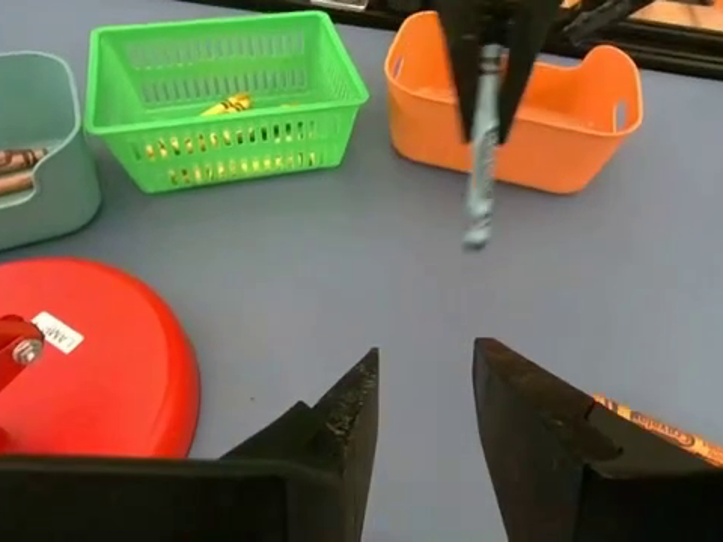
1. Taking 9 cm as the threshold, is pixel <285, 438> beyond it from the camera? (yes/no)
No
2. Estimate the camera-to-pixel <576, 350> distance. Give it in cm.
24.8 cm
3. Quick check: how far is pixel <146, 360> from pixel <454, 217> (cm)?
18.9 cm
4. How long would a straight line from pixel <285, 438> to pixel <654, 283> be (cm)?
28.0 cm
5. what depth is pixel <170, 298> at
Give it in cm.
25.3 cm
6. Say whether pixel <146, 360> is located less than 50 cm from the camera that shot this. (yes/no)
Yes
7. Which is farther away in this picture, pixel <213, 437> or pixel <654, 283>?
Pixel <654, 283>
